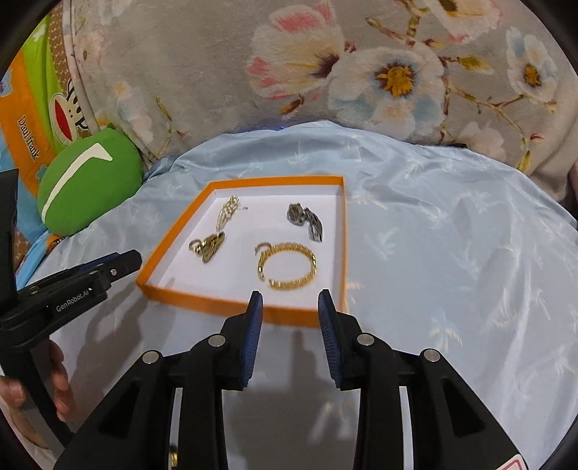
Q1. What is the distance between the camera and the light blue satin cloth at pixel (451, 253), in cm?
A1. Around 20.6 cm

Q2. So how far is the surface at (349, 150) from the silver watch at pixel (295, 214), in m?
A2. Around 0.141 m

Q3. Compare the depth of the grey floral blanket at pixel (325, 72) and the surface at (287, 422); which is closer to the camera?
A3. The surface at (287, 422)

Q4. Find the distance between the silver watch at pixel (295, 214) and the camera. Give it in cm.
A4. Around 27.3 cm

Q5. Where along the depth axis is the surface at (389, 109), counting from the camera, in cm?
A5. Around 31.7 cm

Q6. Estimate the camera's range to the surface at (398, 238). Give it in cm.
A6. Around 23.4 cm

